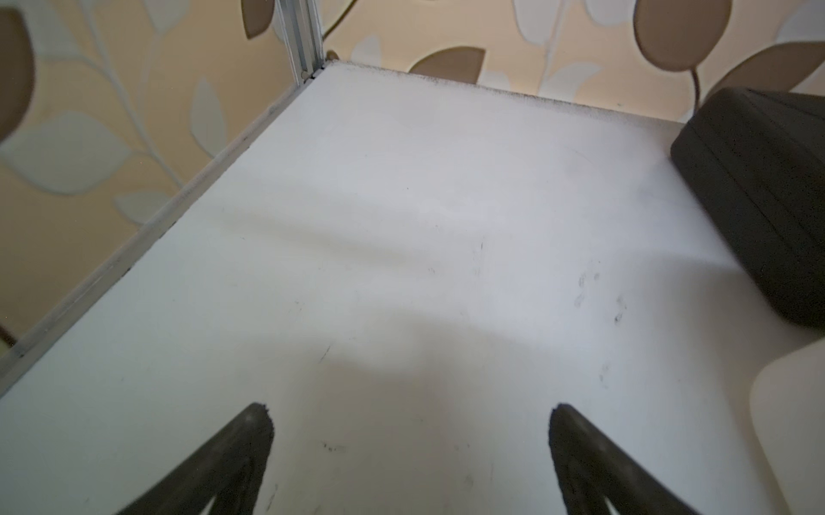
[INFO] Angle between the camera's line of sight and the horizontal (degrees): 53
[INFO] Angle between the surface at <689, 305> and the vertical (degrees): 90
